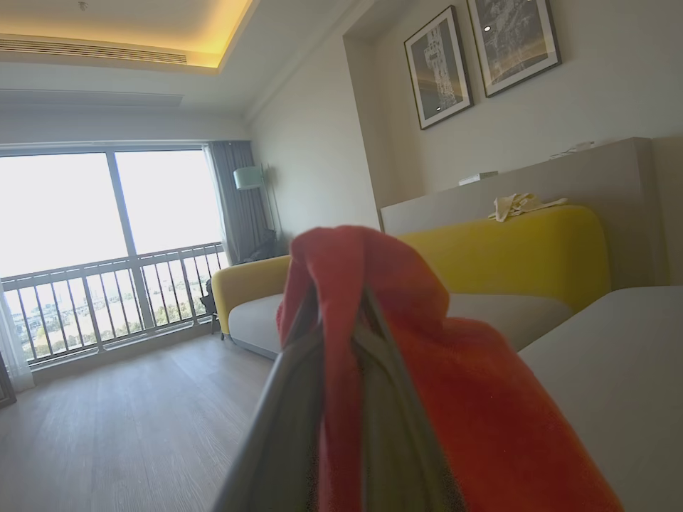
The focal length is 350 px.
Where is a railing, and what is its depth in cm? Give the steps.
Location: (84, 306)
Edge pixels: (112, 259), (128, 339)
Span in pixels = sqrt((128 - 112)^2 + (339 - 259)^2) = 82 px
Physical span ≈ 71.3 cm
Depth = focal length * physical span / span in pixels = 350 * 71.3 / 82 = 304.3 cm
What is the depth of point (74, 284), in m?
2.87
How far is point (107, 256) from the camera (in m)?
3.02
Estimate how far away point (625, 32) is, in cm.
131.6
